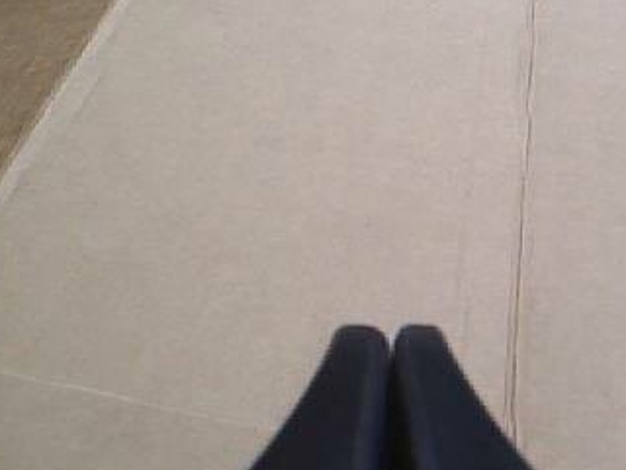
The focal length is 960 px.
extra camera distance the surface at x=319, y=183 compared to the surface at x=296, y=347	1.9 in.
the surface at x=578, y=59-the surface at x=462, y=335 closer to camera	The surface at x=462, y=335.
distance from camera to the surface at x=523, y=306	12.8 in.
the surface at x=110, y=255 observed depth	13.3 in.
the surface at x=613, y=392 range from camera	11.9 in.
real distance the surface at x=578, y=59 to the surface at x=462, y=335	6.4 in.
